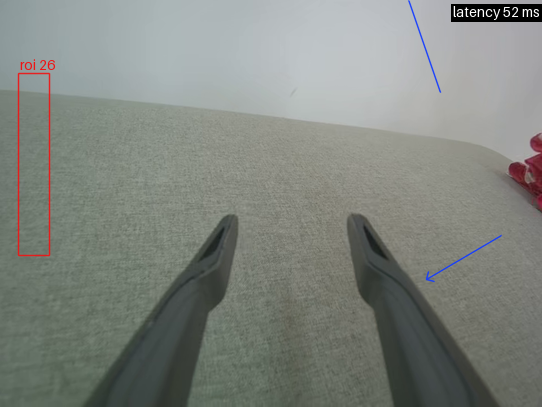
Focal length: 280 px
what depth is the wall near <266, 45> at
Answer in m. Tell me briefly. Maybe 0.44 m.
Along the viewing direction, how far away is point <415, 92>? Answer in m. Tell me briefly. Estimated at 0.56 m.
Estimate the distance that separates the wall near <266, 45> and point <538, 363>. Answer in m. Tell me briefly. ~0.49 m
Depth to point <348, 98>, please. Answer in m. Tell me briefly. About 0.54 m from the camera.
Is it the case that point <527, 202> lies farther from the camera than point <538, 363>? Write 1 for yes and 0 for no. 1
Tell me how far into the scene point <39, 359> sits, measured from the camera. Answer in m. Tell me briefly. It's roughly 0.10 m from the lens.
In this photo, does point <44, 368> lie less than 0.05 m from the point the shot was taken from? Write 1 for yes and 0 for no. 0
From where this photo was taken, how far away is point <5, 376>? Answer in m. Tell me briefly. 0.09 m or so.
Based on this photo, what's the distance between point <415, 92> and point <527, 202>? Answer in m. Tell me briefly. Straight line: 0.33 m.
